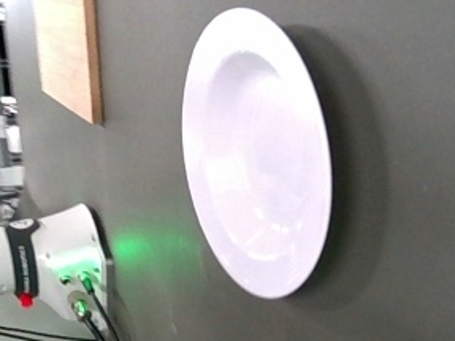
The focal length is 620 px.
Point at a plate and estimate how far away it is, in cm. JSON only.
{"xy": [256, 153], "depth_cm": 49.9}
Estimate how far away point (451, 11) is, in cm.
31.7
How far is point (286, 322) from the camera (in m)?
0.524
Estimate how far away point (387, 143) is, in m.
0.377
